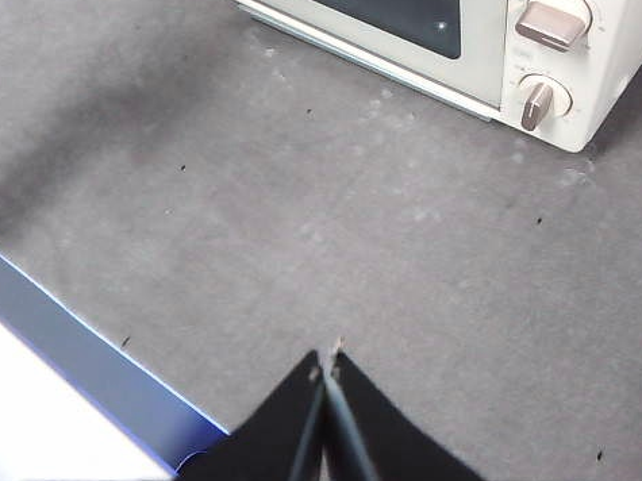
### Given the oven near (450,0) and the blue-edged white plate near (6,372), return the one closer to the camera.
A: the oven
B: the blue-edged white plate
A: the oven

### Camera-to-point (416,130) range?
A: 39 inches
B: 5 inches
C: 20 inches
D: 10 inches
C: 20 inches

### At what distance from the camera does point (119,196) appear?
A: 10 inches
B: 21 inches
B: 21 inches

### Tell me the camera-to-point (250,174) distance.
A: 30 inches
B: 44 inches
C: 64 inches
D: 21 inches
D: 21 inches

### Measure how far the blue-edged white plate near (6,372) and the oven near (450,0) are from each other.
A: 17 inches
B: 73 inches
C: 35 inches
A: 17 inches

